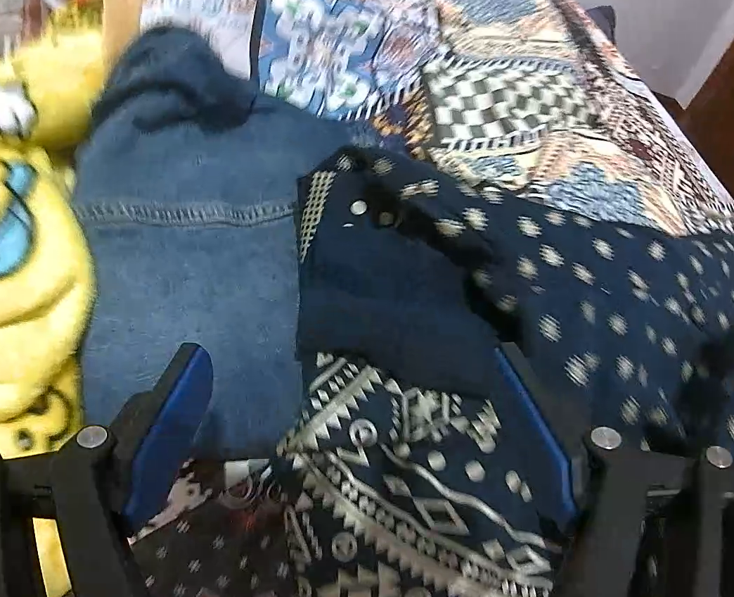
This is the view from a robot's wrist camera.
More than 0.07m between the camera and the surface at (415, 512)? Yes.
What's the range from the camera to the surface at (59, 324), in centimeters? 17.4cm.
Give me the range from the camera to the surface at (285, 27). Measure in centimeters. 31.2cm.
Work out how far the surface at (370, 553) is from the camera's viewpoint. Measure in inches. 6.8in.
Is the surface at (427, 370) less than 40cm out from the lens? Yes.
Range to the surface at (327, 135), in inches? 13.0in.
